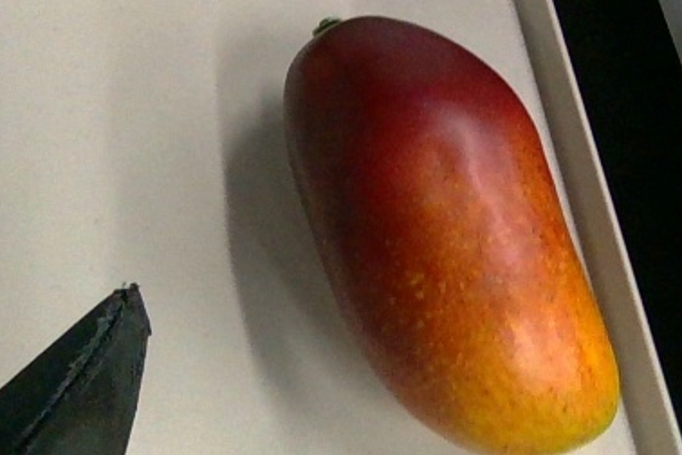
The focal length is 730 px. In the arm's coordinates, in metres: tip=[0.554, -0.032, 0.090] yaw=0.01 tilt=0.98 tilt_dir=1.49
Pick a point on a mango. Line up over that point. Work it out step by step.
Mango: at (446, 232)
Where the gripper would land: (378, 360)
Error right in the image ≈ 0.013 m
Error up in the image ≈ 0.024 m
Image right, in the arm's axes = (cos(yaw), sin(yaw)) = (cos(0.01), sin(0.01)) = (1.000, 0.010)
Image up, in the arm's axes = (-sin(yaw), cos(yaw)) = (-0.010, 1.000)
Move = error right × image right + error up × image up = 0.013 × (1.000, 0.010) + 0.024 × (-0.010, 1.000) = (0.013, 0.024) m
Target = tip + move = (0.554, -0.032) + (0.013, 0.024) = (0.567, -0.008) m
Distance to move = √(0.013² + 0.024²) = 0.027 m
Lined up before moving (within 0.02 m)? 0.027 ≥ 0.02, so no
